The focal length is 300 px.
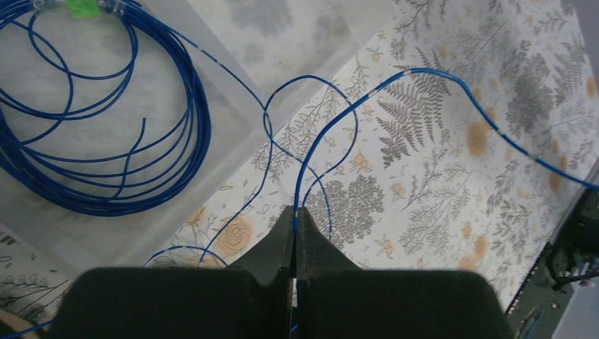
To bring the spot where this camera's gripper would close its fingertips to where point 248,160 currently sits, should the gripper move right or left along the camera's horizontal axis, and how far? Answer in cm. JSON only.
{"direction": "left", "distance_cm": 4.1}

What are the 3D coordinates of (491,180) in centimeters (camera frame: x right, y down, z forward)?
(25.9, 1.1, 41.1)

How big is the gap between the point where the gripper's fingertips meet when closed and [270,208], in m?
0.114

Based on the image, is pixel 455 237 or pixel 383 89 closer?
pixel 383 89

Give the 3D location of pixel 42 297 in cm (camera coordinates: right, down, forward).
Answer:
(-16.1, 7.8, 18.6)

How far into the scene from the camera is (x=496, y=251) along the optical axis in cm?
41.8

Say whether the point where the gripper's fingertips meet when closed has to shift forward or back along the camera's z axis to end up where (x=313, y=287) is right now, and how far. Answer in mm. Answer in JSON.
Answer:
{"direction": "back", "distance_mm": 110}

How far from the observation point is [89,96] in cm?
19.4

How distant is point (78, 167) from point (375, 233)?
0.852ft

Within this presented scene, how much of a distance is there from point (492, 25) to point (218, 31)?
0.383 metres

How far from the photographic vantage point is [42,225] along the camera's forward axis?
18.5 centimetres

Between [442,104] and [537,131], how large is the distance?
22.6 cm

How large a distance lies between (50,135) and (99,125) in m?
0.027

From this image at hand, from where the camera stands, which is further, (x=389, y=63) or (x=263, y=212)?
(x=389, y=63)

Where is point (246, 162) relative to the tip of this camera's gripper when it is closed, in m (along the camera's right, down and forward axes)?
(-0.043, -0.027, 0.100)

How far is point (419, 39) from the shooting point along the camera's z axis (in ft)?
1.130

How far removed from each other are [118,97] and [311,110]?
0.500ft

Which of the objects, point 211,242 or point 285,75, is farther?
point 285,75

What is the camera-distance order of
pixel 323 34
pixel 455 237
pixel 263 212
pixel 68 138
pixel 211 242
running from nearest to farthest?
pixel 68 138, pixel 211 242, pixel 263 212, pixel 323 34, pixel 455 237

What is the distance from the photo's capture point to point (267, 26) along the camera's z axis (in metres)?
0.257

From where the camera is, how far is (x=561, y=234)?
19.59 inches

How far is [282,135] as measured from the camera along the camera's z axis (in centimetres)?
26.5

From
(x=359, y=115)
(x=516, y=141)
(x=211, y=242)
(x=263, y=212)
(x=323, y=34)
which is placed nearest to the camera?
(x=211, y=242)

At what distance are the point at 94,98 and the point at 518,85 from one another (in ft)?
1.720

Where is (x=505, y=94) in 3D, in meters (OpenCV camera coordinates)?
(0.291, -0.111, 0.428)

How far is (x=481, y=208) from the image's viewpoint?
40.1 centimetres

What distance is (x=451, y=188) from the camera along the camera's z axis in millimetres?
372
